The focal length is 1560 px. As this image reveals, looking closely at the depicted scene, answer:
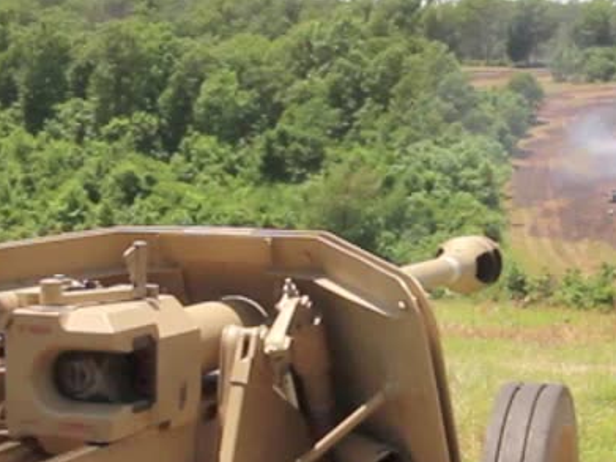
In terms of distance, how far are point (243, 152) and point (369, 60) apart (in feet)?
25.9

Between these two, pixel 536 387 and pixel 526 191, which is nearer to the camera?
pixel 536 387

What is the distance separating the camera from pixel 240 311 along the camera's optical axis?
4770 millimetres

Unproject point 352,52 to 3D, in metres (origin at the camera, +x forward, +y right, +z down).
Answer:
(70.66, 2.02, -8.02)

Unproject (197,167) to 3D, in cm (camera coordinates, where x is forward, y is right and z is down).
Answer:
(6444, -447, -256)

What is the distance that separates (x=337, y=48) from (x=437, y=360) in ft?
222

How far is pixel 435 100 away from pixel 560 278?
19.8 m

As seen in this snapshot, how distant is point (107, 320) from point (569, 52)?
68.8 m

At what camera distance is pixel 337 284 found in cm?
469

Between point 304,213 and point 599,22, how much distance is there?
83.9ft

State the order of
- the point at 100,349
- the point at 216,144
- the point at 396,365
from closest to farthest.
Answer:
the point at 100,349 → the point at 396,365 → the point at 216,144

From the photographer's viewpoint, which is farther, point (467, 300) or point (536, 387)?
point (467, 300)

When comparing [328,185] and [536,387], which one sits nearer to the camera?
[536,387]

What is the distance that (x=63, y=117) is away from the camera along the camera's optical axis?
6831 centimetres

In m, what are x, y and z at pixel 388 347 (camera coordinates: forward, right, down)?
(4.63, 0.24, 0.35)

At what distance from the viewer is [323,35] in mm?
72429

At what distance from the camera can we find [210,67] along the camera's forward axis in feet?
226

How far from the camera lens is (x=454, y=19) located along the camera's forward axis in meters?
77.8

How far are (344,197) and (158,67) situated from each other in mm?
16724

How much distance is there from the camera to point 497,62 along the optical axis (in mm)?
73720

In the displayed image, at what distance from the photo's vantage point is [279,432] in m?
4.64

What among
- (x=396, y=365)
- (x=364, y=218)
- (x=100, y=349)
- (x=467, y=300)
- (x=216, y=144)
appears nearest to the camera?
(x=100, y=349)

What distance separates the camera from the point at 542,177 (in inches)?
2206
